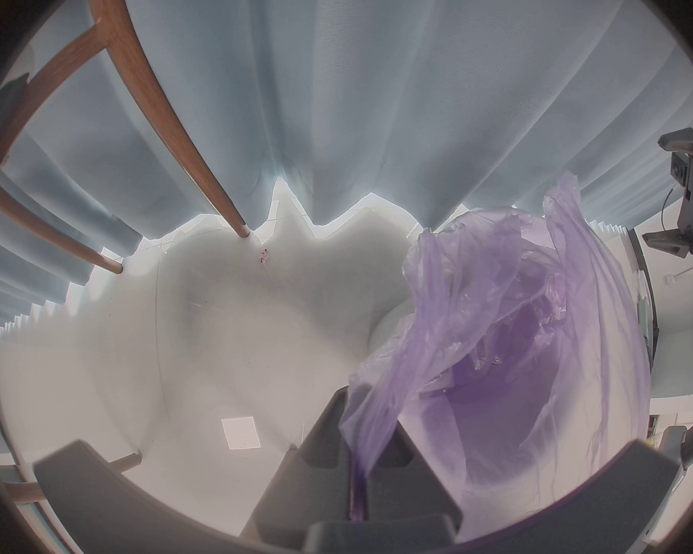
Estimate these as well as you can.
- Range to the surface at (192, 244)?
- 0.348 metres.
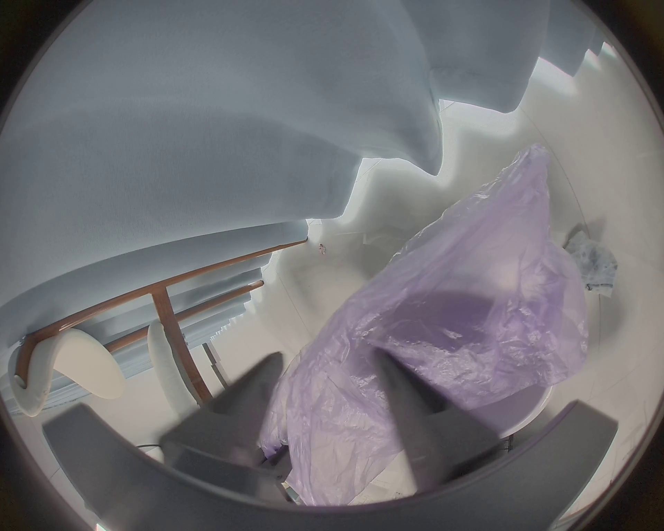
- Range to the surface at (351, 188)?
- 0.337 metres.
